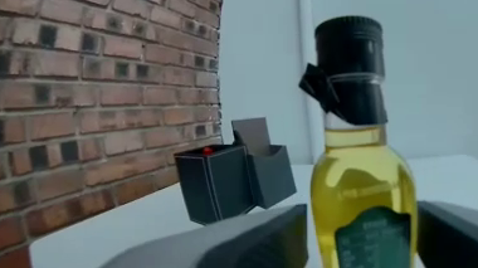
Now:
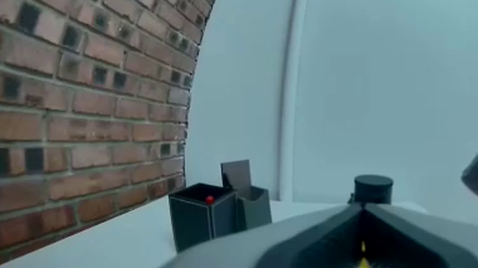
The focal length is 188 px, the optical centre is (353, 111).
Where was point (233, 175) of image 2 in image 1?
[246, 133]
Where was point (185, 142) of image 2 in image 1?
[221, 122]
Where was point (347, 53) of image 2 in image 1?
out of view
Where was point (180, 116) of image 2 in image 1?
[211, 98]
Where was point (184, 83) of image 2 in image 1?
[209, 66]
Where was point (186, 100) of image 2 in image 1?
[215, 82]
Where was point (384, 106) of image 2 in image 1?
[415, 44]
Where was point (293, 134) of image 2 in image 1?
hidden
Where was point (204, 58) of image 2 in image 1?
[224, 40]
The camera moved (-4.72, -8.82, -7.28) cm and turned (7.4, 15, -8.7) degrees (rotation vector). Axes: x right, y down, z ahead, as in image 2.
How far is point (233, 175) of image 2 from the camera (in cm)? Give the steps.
Same point in image 1: (246, 133)
Lens distortion: too large to triangulate
Estimated depth: about 33.5 cm
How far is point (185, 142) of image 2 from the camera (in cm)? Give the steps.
Same point in image 1: (221, 122)
Lens distortion: too large to triangulate
Estimated depth: about 55.1 cm
